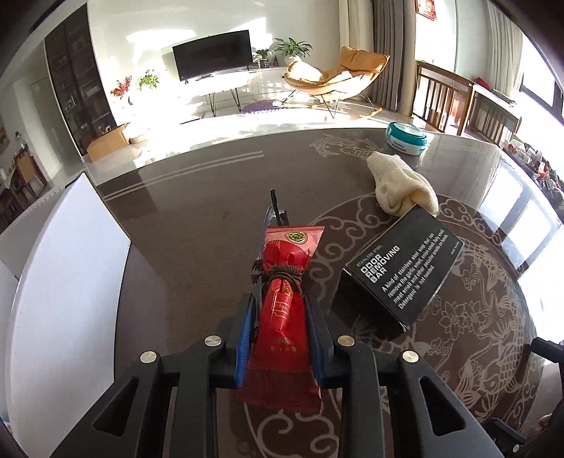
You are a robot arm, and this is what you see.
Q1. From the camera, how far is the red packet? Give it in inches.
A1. 5 in.

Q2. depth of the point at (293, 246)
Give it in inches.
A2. 5 in.

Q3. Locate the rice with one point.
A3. I'd need a view that shows the rice, and this one doesn't.

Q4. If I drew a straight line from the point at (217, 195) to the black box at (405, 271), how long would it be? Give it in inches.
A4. 8 in.

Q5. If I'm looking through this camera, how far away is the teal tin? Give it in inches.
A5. 10 in.

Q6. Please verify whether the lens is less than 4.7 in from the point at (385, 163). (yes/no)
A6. No.

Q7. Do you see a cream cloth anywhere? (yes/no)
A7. Yes.

